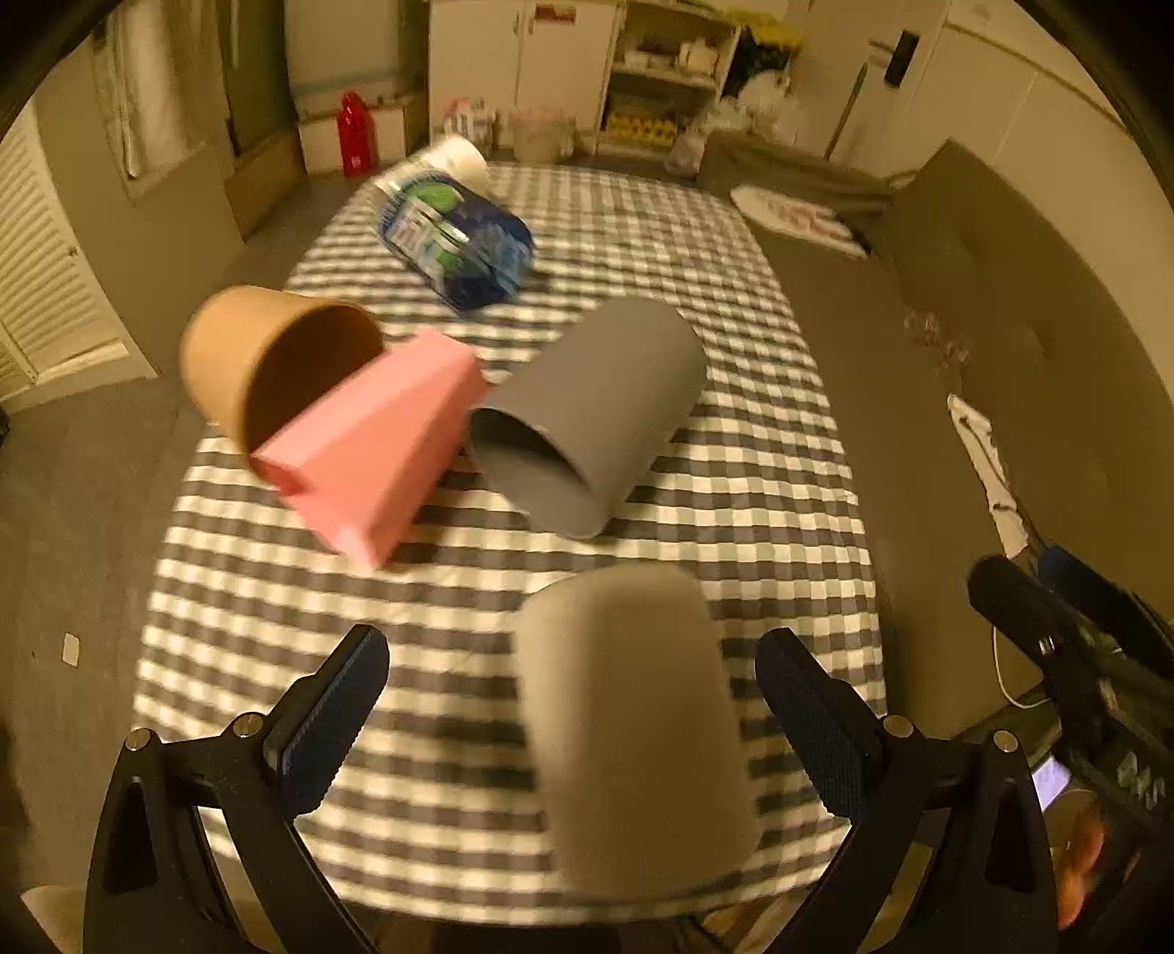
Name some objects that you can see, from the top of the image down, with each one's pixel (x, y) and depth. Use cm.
blue plastic bottle: [476, 254]; 22.2 cm
beige cup: [252, 359]; 13.2 cm
gray cup: [567, 438]; 14.9 cm
pink cup: [358, 464]; 14.8 cm

